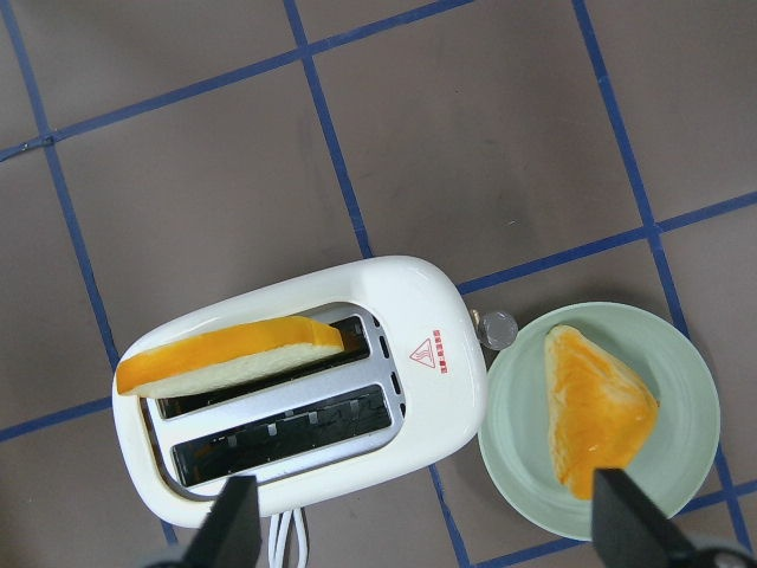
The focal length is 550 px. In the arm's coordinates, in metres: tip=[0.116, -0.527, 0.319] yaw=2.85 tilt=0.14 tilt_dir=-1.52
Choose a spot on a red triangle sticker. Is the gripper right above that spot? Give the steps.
Red triangle sticker: at (424, 355)
Going straight down, the gripper lands at: (416, 396)
Gap right in the image ≈ 0.004 m
Gap up in the image ≈ 0.023 m
Image right, in the arm's axes = (cos(yaw), sin(yaw)) = (cos(2.85), sin(2.85)) = (-0.958, 0.287)
Image up, in the arm's axes = (-sin(yaw), cos(yaw)) = (-0.287, -0.958)
Move = gap right * image right + gap up * image up = 0.004 * (-0.958, 0.287) + 0.023 * (-0.287, -0.958) = (-0.010, -0.021) m
New position = tip + move = (0.116, -0.527) + (-0.010, -0.021) = (0.106, -0.548) m
Length of the move = sqrt((-0.010)^2 + (-0.021)^2) = 0.023 m
Lined up (within 0.02 m)? 0.023 >= 0.02, so no
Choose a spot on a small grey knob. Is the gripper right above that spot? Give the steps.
Small grey knob: at (495, 326)
Going straight down, the gripper lands at: (416, 396)
Gap right in the image ≈ 0.049 m
Gap up in the image ≈ 0.039 m
Image right, in the arm's axes = (cos(yaw), sin(yaw)) = (cos(2.85), sin(2.85)) = (-0.958, 0.287)
Image up, in the arm's axes = (-sin(yaw), cos(yaw)) = (-0.287, -0.958)
Move = gap right * image right + gap up * image up = 0.049 * (-0.958, 0.287) + 0.039 * (-0.287, -0.958) = (-0.058, -0.023) m
New position = tip + move = (0.116, -0.527) + (-0.058, -0.023) = (0.058, -0.550) m
Length of the move = sqrt((-0.058)^2 + (-0.023)^2) = 0.062 m
Lined up (within 0.02 m)? 0.062 >= 0.02, so no
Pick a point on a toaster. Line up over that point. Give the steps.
Toaster: at (345, 423)
Going straight down, the gripper lands at: (416, 396)
Gap right in the image ≈ -0.043 m
Gap up in the image ≈ -0.018 m
Image right, in the arm's axes = (cos(yaw), sin(yaw)) = (cos(2.85), sin(2.85)) = (-0.958, 0.287)
Image up, in the arm's axes = (-sin(yaw), cos(yaw)) = (-0.287, -0.958)
Move = gap right * image right + gap up * image up = -0.043 * (-0.958, 0.287) + (-0.018) * (-0.287, -0.958) = (0.046, 0.005) m
New position = tip + move = (0.116, -0.527) + (0.046, 0.005) = (0.162, -0.522) m
Length of the move = sqrt(0.046^2 + 0.005^2) = 0.046 m
Lined up before the move (within 0.02 m)? 0.046 >= 0.02, so no
